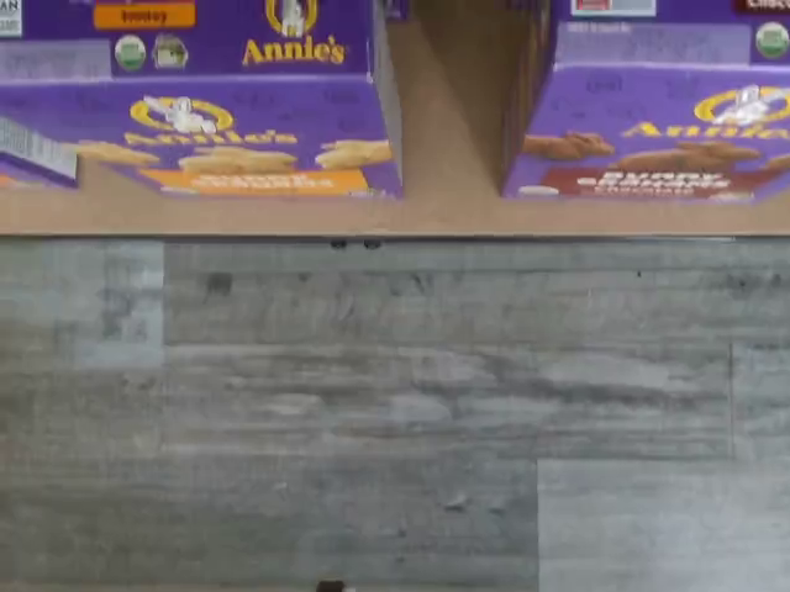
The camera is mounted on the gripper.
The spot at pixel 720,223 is zero millimetres above the shelf.
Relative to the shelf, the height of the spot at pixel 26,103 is one hundred eighty-three millimetres.
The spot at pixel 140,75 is two hundred millimetres above the shelf.
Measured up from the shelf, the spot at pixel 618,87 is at one hundred eighty-five millimetres.
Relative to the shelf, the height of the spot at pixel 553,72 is one hundred ninety-seven millimetres.
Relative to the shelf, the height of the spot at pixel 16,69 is two hundred one millimetres.
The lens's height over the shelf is four hundred twenty-eight millimetres.
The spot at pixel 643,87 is one hundred eighty-six millimetres above the shelf.
